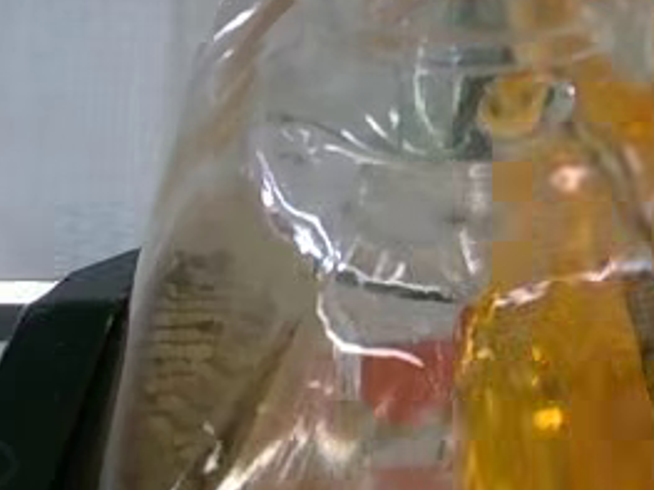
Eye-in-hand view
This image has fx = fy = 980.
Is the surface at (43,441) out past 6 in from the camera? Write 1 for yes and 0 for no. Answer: 0
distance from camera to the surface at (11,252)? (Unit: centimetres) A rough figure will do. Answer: 71
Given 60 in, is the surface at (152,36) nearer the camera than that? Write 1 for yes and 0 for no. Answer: 1
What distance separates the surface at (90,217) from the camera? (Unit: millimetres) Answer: 714
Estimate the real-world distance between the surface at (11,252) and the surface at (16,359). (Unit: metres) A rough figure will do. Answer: 0.67
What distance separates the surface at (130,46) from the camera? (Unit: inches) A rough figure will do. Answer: 26
